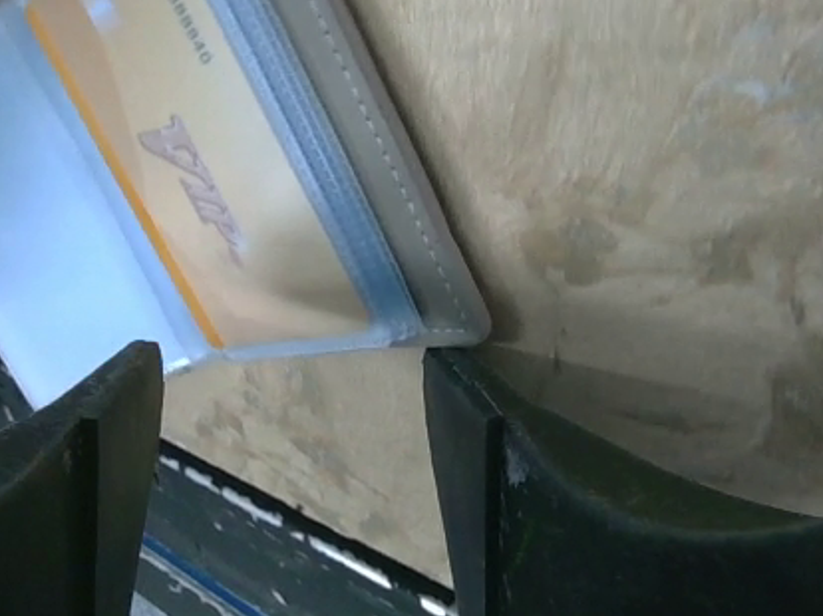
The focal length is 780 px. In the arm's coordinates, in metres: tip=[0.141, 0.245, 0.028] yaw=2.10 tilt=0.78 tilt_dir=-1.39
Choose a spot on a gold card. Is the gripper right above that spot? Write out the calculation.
Gold card: pixel (124, 24)
Spot straight below the gripper: (322, 334)
Offset right in the picture ≈ -0.043 m
Offset up in the picture ≈ 0.054 m
Picture right, in the arm's axes = (cos(yaw), sin(yaw)) = (cos(2.10), sin(2.10)) = (-0.505, 0.863)
Picture up, in the arm's axes = (-sin(yaw), cos(yaw)) = (-0.863, -0.505)
Move = offset right × picture right + offset up × picture up = -0.043 × (-0.505, 0.863) + 0.054 × (-0.863, -0.505) = (-0.025, -0.064) m
Target = tip + move = (0.141, 0.245) + (-0.025, -0.064) = (0.116, 0.181) m
Length of the move = √((-0.025)² + (-0.064)²) = 0.069 m
Lined up (within 0.02 m)? 0.069 ≥ 0.02, so no
